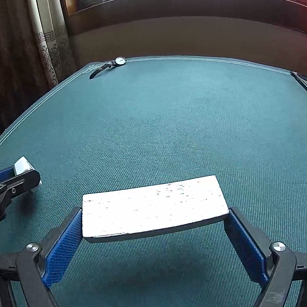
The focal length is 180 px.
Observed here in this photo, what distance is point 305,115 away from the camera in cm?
23.1

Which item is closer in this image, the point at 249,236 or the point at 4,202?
the point at 249,236

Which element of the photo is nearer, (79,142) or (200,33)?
(79,142)

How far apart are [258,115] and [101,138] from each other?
0.751ft

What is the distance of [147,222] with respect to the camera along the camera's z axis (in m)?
0.098

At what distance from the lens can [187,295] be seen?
0.104 meters

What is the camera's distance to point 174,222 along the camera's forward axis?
98 mm

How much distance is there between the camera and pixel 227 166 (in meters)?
0.183

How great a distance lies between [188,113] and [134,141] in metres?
0.089

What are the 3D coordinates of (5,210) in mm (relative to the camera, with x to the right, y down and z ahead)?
(-192, 72, 175)

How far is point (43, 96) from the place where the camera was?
43.7 centimetres

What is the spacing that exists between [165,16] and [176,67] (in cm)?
32.8

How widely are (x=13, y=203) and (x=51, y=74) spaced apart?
2.426ft

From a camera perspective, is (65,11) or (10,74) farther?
(10,74)

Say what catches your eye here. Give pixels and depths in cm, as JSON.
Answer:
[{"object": "long flat white block", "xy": [152, 210], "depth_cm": 10.4}]

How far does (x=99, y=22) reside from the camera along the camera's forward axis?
2.035ft

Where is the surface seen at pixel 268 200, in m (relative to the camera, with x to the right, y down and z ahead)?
(0.109, 0.045, 0.147)

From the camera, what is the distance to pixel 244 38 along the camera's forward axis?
49.6cm
